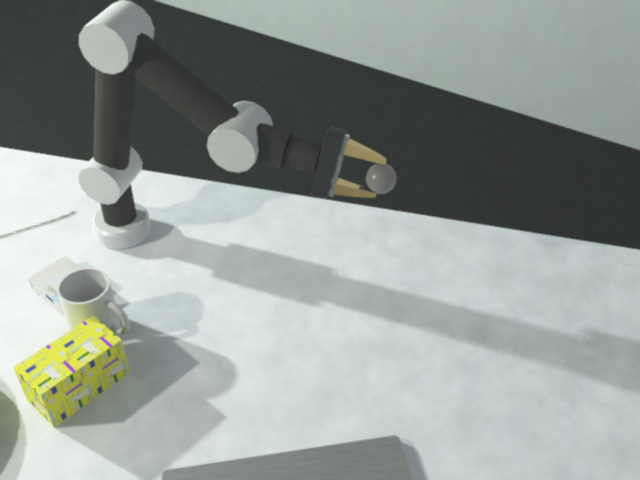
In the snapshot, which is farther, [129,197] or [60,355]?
[129,197]

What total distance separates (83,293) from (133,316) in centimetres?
8.2

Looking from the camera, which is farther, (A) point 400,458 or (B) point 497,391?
(B) point 497,391

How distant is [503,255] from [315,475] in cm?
53.4

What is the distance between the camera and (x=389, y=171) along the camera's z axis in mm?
967

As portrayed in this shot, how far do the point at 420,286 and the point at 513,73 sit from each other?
2.093m

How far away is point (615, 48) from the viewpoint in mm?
2678

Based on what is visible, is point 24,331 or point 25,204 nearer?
point 24,331

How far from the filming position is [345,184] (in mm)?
991

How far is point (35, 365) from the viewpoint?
89.9 cm

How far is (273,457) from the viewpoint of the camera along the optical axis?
2.882ft

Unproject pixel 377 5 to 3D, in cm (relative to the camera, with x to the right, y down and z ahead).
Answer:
(25.8, -105.3, 311.2)

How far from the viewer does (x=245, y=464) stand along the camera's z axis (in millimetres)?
870

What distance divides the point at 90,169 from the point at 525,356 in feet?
2.365

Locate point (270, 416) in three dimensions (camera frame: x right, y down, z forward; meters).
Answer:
(-0.067, 0.239, 0.938)

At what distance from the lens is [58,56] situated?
10.815 ft

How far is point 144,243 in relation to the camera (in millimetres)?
1188

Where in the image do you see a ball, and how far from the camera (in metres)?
(381, 178), 0.962 metres
